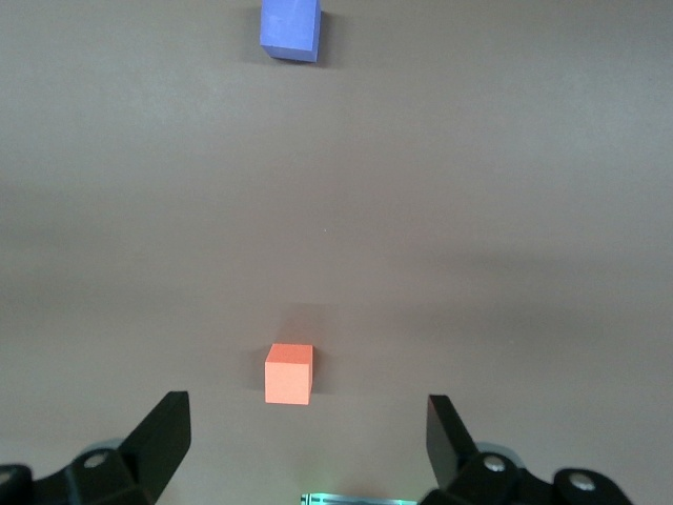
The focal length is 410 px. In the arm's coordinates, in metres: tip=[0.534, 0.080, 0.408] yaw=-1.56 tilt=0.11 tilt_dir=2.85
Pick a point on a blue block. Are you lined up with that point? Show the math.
Blue block: at (290, 21)
Going straight down, the gripper lands at: (338, 232)
Gap right in the picture ≈ -0.046 m
Gap up in the picture ≈ 0.247 m
Picture right, in the arm's axes = (cos(yaw), sin(yaw)) = (cos(-1.56), sin(-1.56)) = (0.011, -1.000)
Picture up, in the arm's axes = (-sin(yaw), cos(yaw)) = (1.000, 0.011)
Move = gap right · picture right + gap up · picture up = -0.046 · (0.011, -1.000) + 0.247 · (1.000, 0.011) = (0.246, 0.049) m
Target = tip + move = (0.534, 0.080) + (0.246, 0.049) = (0.780, 0.129) m
Distance to move = √(0.246² + 0.049²) = 0.251 m
Lined up (within 0.02 m)? 0.251 ≥ 0.02, so no
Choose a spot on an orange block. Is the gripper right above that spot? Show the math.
Orange block: at (288, 367)
Going straight down, the gripper lands at: (338, 232)
Gap right in the picture ≈ -0.070 m
Gap up in the picture ≈ -0.179 m
Picture right, in the arm's axes = (cos(yaw), sin(yaw)) = (cos(-1.56), sin(-1.56)) = (0.011, -1.000)
Picture up, in the arm's axes = (-sin(yaw), cos(yaw)) = (1.000, 0.011)
Move = gap right · picture right + gap up · picture up = -0.070 · (0.011, -1.000) + (-0.179) · (1.000, 0.011) = (-0.180, 0.068) m
Target = tip + move = (0.534, 0.080) + (-0.180, 0.068) = (0.354, 0.148) m
Distance to move = √((-0.180)² + 0.068²) = 0.192 m
Lined up (within 0.02 m)? 0.192 ≥ 0.02, so no
